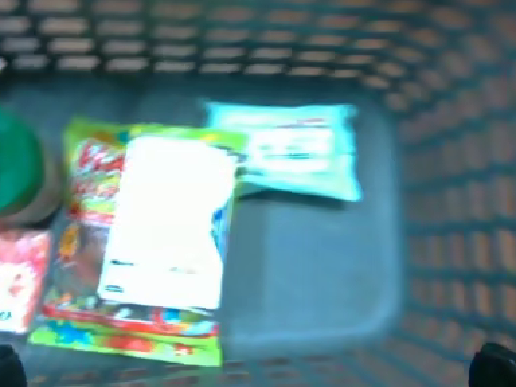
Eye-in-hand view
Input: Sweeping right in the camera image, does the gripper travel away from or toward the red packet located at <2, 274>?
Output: away from
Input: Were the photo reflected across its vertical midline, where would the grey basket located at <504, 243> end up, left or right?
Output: left
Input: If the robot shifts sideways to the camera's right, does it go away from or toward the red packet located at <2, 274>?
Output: away from
